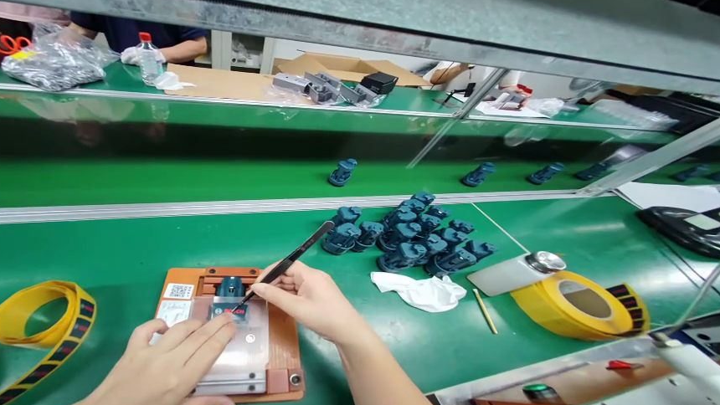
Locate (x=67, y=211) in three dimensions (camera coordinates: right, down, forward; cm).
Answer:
(-53.5, 1.8, 35.5)

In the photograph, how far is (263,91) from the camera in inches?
37.80

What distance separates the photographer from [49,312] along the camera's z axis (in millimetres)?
226

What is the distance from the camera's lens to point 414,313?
45.4 centimetres

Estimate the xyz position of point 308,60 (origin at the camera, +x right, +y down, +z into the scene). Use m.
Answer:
(-0.321, -1.172, 1.673)

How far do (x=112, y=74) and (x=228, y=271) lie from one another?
1.270 metres

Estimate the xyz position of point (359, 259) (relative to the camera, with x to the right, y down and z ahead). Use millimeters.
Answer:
(-3, 139, 503)

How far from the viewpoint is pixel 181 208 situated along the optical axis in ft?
1.495

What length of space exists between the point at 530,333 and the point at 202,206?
650 millimetres

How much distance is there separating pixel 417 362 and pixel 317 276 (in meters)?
0.263

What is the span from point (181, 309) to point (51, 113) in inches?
75.11

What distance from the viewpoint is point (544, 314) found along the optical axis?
533 millimetres

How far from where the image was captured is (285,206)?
0.539 m

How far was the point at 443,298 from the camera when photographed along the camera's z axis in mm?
468

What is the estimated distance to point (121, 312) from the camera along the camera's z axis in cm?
27.1

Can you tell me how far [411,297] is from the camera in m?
0.465

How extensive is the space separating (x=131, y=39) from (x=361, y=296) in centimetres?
133.4
